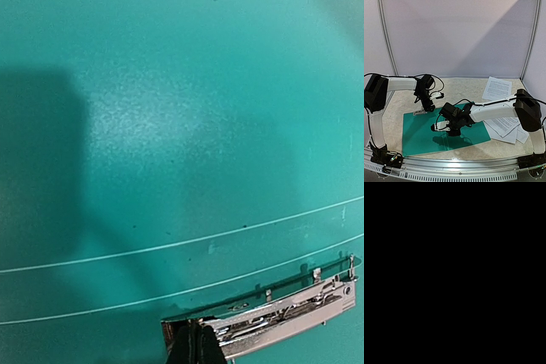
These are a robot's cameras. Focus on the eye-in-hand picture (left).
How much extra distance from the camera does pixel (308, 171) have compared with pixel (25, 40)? I'd say 3.2 cm.
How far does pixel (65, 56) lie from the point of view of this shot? About 8.1 cm from the camera.
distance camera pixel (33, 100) 7.8 cm.
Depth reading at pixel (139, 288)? The camera is 9.1 cm from pixel (139, 288).
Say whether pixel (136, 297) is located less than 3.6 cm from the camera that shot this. no
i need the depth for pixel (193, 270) I'd estimate 9.7 cm.
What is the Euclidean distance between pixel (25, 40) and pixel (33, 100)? Approximately 2.4 cm.
